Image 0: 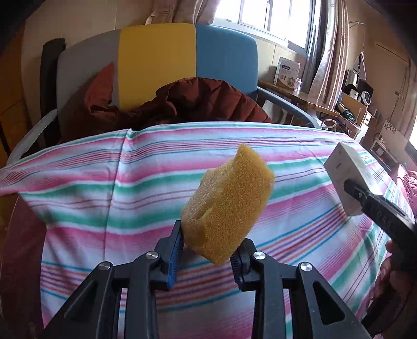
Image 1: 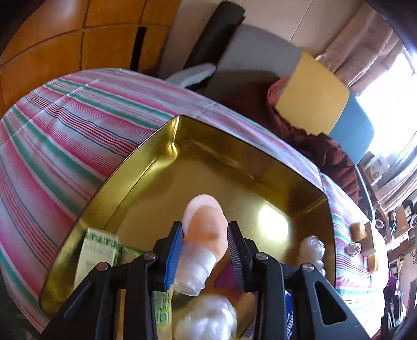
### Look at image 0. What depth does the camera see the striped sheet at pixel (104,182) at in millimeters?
165 mm.

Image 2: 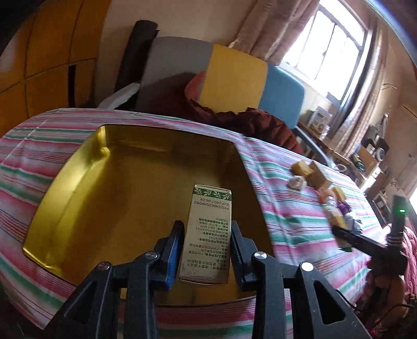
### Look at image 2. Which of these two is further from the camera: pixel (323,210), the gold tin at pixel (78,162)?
Pixel (323,210).

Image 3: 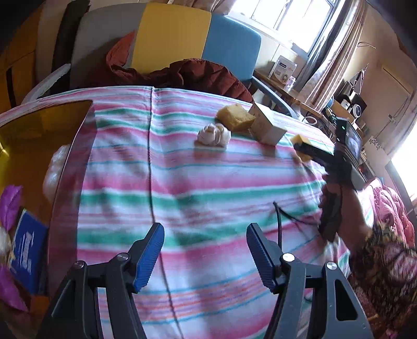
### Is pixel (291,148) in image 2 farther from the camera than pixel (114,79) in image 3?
Yes.

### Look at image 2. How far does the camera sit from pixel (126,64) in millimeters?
733 mm.

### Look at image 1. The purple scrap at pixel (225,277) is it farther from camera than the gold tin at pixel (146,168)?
No.

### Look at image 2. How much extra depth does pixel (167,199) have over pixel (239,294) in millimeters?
80 mm.

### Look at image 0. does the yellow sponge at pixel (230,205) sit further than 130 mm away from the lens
No.

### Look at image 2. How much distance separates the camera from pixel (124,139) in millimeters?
289 mm.

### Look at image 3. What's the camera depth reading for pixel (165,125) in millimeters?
260 mm.

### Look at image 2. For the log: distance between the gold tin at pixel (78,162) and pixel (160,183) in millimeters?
147 mm.

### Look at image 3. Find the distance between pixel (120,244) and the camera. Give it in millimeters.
128 mm.

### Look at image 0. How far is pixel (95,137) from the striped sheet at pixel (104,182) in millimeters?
141 mm.

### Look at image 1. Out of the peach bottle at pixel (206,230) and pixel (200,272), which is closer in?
Pixel (200,272).

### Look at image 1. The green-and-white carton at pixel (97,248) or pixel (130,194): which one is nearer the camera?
The green-and-white carton at pixel (97,248).

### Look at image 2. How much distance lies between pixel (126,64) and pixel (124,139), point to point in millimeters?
872 mm.

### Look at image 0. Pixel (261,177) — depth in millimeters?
74 mm.

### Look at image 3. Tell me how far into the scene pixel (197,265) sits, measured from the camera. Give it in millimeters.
143 mm.

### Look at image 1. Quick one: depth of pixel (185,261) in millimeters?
112 mm.

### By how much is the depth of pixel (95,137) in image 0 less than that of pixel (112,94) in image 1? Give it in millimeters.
39 mm.

